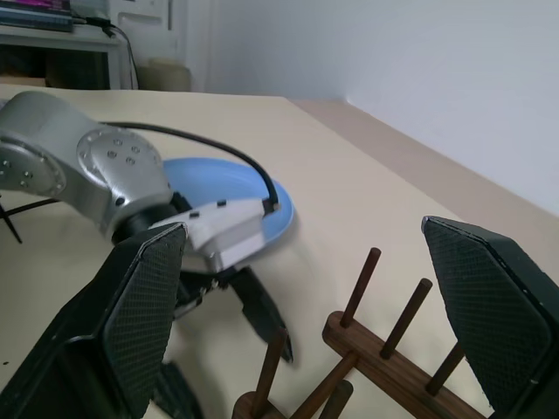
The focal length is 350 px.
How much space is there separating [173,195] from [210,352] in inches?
4.51

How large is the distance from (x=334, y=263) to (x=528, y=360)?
0.972 ft

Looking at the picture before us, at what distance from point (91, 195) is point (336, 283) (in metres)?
0.224

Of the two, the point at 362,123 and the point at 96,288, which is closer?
the point at 96,288

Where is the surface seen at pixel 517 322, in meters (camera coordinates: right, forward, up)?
(0.046, 0.065, -0.021)

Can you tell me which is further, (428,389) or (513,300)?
(428,389)

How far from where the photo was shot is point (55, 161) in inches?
8.15

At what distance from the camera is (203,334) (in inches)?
10.10

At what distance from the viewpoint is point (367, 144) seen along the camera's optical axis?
0.697 m

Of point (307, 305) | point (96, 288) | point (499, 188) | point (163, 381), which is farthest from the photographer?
point (499, 188)

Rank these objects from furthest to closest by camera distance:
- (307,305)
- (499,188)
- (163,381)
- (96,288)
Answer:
(499,188)
(307,305)
(163,381)
(96,288)

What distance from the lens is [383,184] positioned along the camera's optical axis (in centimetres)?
54.2

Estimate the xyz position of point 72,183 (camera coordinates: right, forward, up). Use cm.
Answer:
(-12.7, 21.6, 1.6)

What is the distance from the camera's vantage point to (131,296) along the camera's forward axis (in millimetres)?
66

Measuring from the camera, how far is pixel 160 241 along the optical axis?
0.083 m

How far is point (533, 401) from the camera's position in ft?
0.207

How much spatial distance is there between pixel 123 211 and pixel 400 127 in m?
0.755

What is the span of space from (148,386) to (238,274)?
0.582 feet

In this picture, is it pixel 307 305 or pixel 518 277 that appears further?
pixel 307 305

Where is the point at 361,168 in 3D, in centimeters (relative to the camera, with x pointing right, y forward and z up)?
(14.6, 58.3, 6.8)

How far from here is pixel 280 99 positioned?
2.802 feet

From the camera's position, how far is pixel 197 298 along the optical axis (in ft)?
0.764

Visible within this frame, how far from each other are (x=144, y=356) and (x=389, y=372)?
224 millimetres
